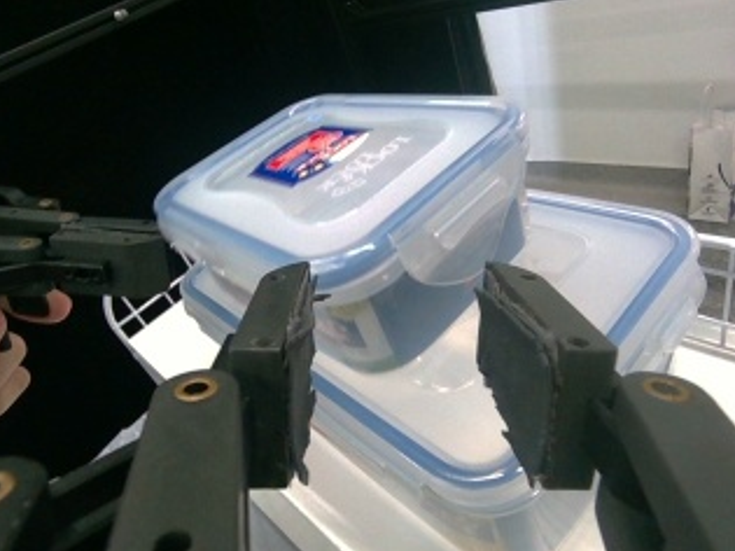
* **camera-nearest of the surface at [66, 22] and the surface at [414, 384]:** surface at [414, 384]
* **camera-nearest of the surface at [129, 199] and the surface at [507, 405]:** surface at [507, 405]
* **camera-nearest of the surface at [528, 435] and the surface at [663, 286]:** surface at [528, 435]
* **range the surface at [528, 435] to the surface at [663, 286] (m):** 0.104
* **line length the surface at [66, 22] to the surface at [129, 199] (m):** 0.363
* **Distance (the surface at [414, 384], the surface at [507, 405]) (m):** 0.065
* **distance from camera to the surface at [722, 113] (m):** 1.348
